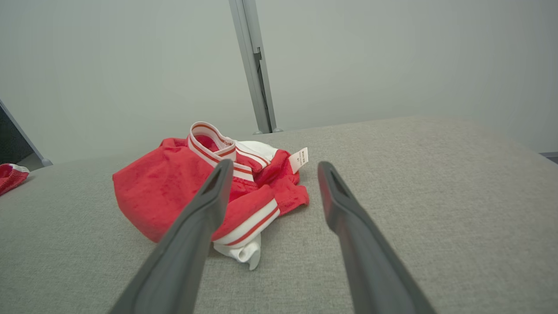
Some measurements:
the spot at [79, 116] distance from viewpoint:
29.9 inches
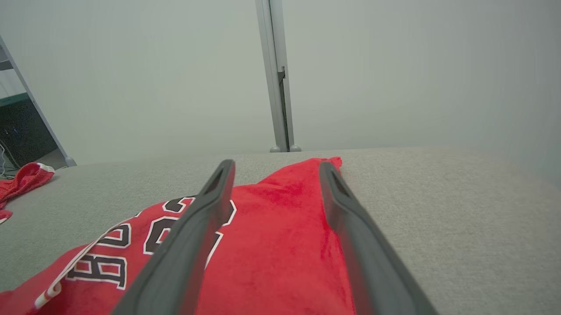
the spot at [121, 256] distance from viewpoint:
7.9 inches
